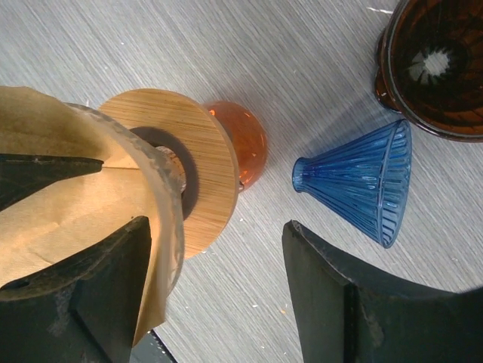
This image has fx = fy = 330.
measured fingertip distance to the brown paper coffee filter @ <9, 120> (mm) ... 90
